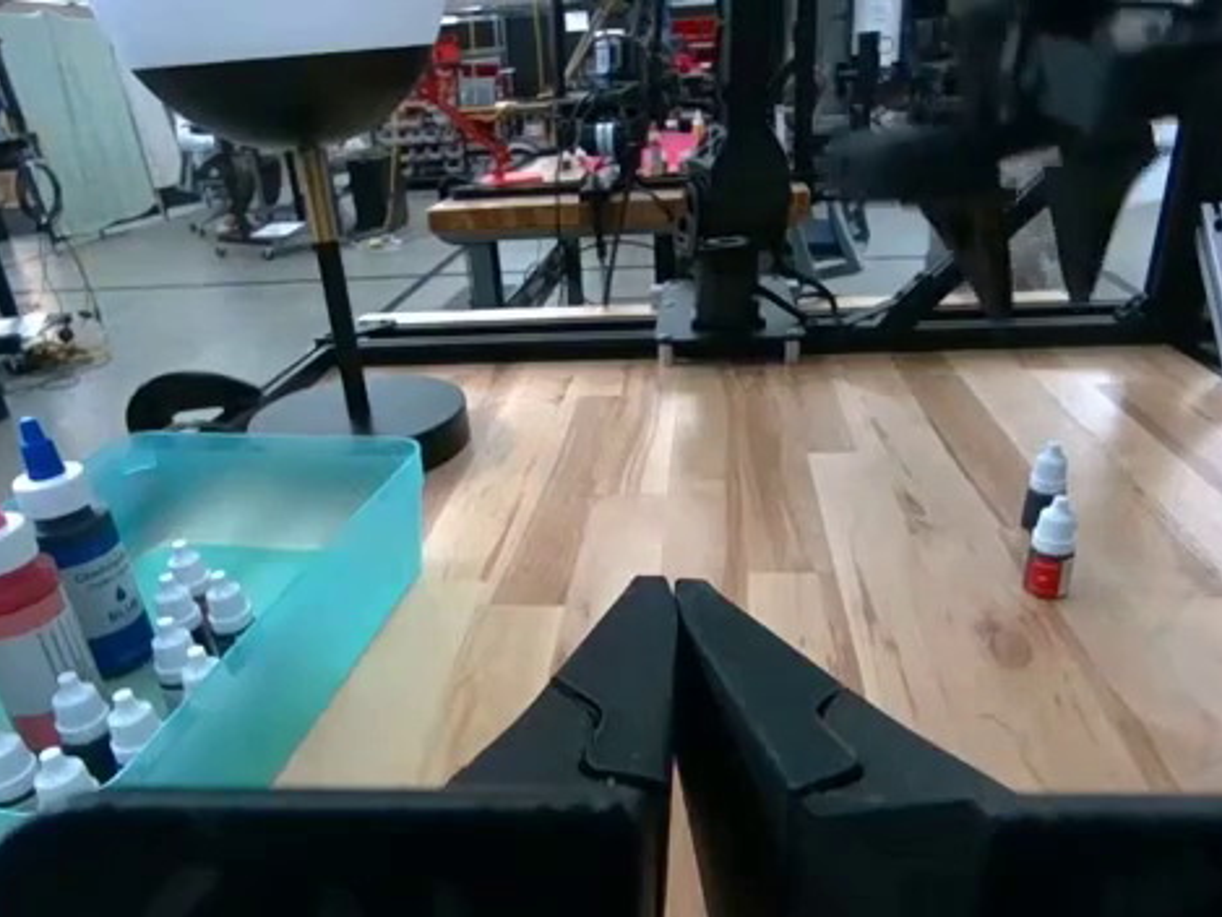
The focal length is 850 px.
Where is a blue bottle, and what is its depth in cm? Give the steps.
Location: (82, 545)
Edges: (21, 422), (139, 666)
Size in the image = √((139 − 21)² + (666 − 422)²) = 271 px
Physical size ≈ 11.9 cm
Distance from the camera = focal length × physical size ÷ size in the image = 850 × 11.9 ÷ 271 = 37.3 cm
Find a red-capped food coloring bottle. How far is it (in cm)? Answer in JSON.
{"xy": [6, 590], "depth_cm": 31.5}
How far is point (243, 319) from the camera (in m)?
3.686
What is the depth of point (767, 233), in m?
0.689
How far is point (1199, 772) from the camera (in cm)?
29.3
